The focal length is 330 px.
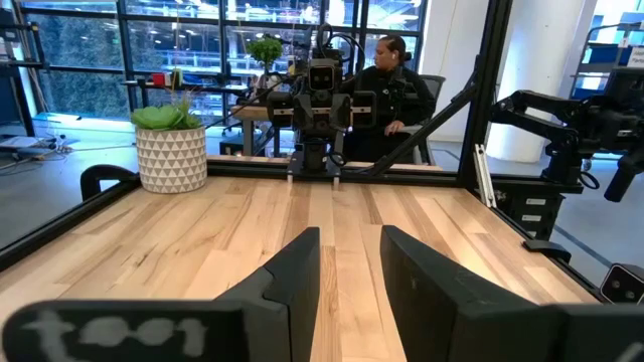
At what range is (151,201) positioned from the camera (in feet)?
2.004

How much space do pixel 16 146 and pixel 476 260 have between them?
4.430 metres

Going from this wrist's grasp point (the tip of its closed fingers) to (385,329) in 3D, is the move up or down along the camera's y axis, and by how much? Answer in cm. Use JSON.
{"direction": "down", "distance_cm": 13.1}

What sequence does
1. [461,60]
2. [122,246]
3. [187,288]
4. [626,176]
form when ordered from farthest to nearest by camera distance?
[461,60], [626,176], [122,246], [187,288]

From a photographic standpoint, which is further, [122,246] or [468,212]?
[468,212]

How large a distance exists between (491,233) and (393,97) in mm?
1671

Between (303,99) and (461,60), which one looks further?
(461,60)

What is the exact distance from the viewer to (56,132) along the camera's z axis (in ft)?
13.001

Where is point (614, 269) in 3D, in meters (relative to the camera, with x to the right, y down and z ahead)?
(0.340, 0.100, 0.377)

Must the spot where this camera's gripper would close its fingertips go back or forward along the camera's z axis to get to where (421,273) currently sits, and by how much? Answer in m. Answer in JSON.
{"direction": "back", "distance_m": 0.036}

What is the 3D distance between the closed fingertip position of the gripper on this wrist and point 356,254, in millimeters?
372

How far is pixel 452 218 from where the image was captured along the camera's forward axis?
609mm

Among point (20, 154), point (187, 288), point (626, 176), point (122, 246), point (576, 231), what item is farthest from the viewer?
point (20, 154)

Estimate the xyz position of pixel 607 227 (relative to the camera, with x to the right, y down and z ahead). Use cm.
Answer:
(245.0, 37.5, 278.6)

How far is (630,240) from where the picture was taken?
8.461 ft

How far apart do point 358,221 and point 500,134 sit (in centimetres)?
389.9

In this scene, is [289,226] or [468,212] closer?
[289,226]

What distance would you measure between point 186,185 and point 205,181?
0.069 metres

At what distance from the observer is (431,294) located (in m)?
0.070

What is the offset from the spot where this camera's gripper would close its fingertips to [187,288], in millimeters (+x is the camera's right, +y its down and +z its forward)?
(-170, 103, 271)

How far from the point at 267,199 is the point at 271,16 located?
3.775 meters

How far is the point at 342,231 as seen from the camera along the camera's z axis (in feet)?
1.763

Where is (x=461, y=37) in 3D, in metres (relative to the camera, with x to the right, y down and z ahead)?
(1.655, -1.770, 3.899)

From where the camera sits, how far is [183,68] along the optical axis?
154.64 inches

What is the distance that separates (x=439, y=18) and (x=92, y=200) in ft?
13.879

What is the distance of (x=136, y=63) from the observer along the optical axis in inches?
153.90

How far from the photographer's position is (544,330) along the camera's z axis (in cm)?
4.0
